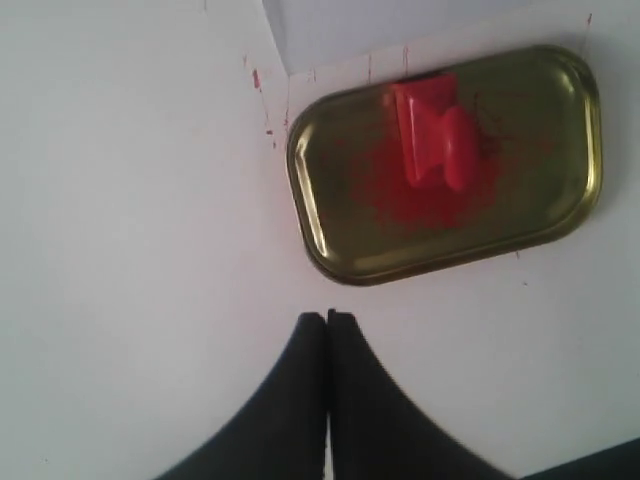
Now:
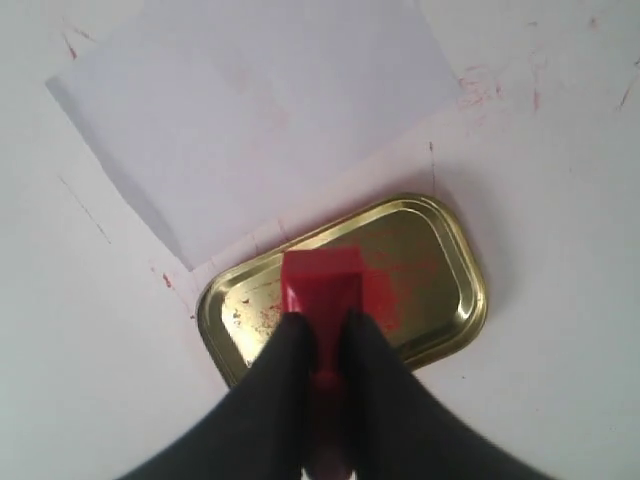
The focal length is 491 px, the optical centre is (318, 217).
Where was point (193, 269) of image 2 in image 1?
[291, 74]
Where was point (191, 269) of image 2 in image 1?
[289, 73]
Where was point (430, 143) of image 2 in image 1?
[590, 15]
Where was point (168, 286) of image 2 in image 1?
[255, 86]
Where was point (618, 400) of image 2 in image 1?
out of view
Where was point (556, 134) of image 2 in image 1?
out of view
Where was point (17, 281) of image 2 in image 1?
[73, 18]
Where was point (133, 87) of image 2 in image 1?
out of view
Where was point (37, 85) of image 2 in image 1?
out of view
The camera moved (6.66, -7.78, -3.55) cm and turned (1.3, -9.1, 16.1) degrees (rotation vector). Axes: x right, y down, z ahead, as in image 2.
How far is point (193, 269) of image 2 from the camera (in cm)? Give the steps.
Same point in image 1: (291, 74)
Lens distortion: small
Corrected for the turn = (291, 74) rotated by (-1.3, 9.1, -16.1) degrees = (331, 88)
Shift in y = 88 - 269 = -181 px
Pixels from centre = 88 - 217 = -129 px
Depth = (focal length · move down - pixels from centre · move ahead) / shift = (491 · (-7.78) - (-129) · (-3.55)) / (-181) = (-3819.98 - 457.95) / (-181) = -4277.93 / (-181) = 23.6 cm
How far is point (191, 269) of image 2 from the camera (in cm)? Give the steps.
Same point in image 1: (289, 73)
Lens distortion: small
Corrected for the turn = (289, 73) rotated by (-1.3, 9.1, -16.1) degrees = (329, 88)
Shift in y = 88 - 269 = -181 px
Pixels from centre = 88 - 217 = -129 px
Depth = (focal length · move down - pixels from centre · move ahead) / shift = (491 · (-7.78) - (-129) · (-3.55)) / (-181) = (-3819.98 - 457.95) / (-181) = -4277.93 / (-181) = 23.6 cm
